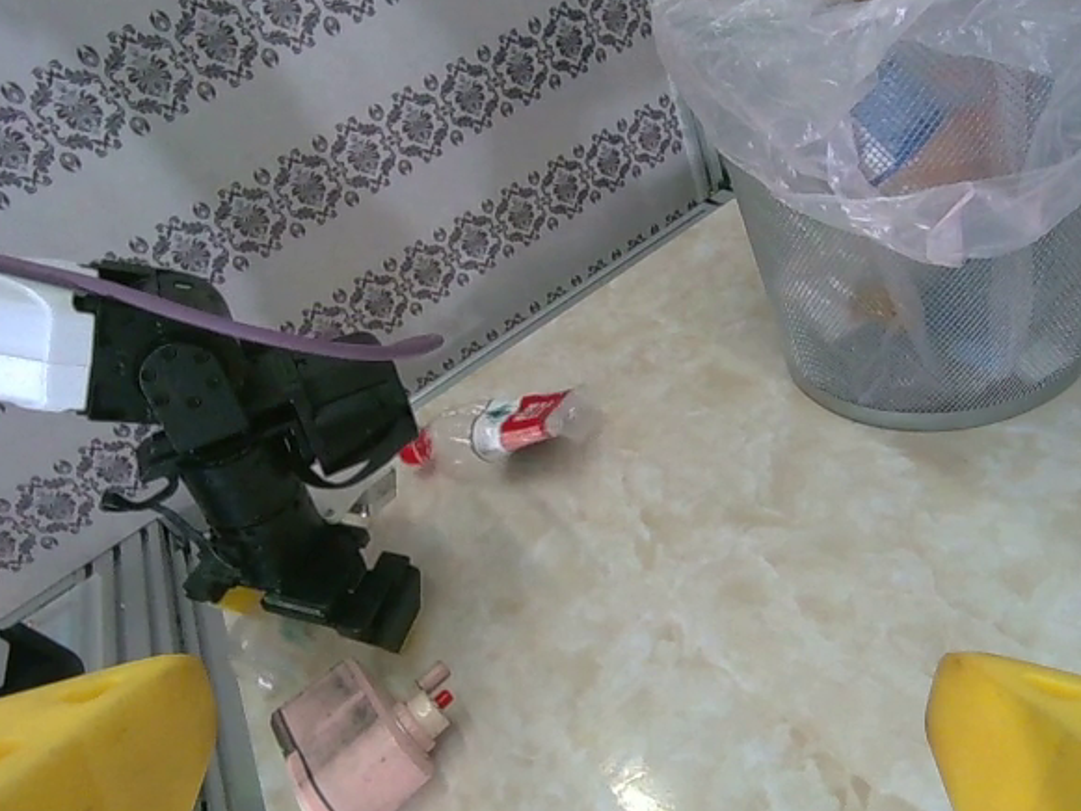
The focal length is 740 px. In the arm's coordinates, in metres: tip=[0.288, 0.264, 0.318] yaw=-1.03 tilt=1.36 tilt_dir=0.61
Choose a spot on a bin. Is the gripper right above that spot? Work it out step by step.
Bin: at (940, 315)
Spot straight below the gripper: below the image
Error right in the image ≈ 0.158 m
Error up in the image ≈ 0.305 m
Image right, in the arm's axes = (cos(yaw), sin(yaw)) = (cos(-1.03), sin(-1.03)) = (0.515, -0.857)
Image up, in the arm's axes = (-sin(yaw), cos(yaw)) = (0.857, 0.515)
Move = error right * image right + error up * image up = 0.158 * (0.515, -0.857) + 0.305 * (0.857, 0.515) = (0.343, 0.022) m
Target = tip + move = (0.288, 0.264) + (0.343, 0.022) = (0.631, 0.286) m
Distance to move = sqrt(0.343^2 + 0.022^2) = 0.344 m
Lined up (within 0.02 m)? 0.344 >= 0.02, so no
